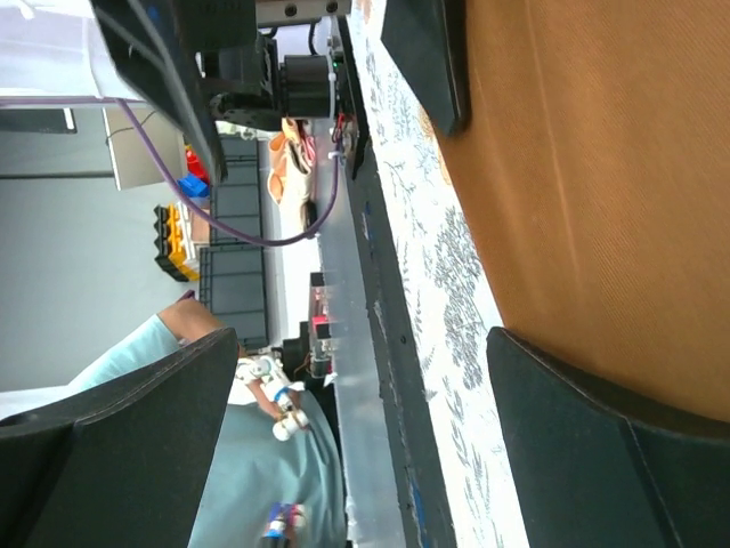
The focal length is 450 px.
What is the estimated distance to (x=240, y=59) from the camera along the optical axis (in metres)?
0.399

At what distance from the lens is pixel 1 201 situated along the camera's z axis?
8.885ft

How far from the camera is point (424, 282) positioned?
260 millimetres

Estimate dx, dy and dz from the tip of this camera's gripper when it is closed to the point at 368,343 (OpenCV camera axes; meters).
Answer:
(0.005, 0.044, 0.296)

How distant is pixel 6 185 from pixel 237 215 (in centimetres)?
149.2

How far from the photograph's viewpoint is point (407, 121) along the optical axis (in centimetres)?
26.7

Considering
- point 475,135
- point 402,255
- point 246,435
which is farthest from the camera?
point 246,435

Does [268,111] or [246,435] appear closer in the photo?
[268,111]

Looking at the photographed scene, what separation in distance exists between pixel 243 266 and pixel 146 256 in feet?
2.216

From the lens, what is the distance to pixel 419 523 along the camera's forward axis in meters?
0.306

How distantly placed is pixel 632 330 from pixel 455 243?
11.5cm

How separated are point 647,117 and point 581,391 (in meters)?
0.059

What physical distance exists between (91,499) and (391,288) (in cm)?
27.9

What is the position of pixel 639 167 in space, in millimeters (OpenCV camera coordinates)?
(59, -24, 96)

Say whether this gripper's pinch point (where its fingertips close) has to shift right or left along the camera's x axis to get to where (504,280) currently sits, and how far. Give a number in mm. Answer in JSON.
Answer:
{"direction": "right", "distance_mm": 50}

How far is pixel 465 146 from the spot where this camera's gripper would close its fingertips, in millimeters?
89

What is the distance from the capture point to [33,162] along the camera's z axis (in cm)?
282.8

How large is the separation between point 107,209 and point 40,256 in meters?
0.458

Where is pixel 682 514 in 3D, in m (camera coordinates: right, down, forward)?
(0.043, 0.032, 0.060)

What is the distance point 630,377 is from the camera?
10.1cm

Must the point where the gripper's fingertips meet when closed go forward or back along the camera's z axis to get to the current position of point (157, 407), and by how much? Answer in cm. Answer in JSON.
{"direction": "back", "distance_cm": 5.7}

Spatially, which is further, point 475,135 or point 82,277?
point 82,277

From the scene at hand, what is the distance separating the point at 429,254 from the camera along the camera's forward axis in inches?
9.73

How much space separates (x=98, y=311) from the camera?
2.536 metres

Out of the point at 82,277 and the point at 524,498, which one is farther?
the point at 82,277

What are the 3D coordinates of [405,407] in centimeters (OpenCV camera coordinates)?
(2.9, 9.3, 32.5)

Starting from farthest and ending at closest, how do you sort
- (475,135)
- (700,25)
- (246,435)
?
(246,435) > (475,135) > (700,25)
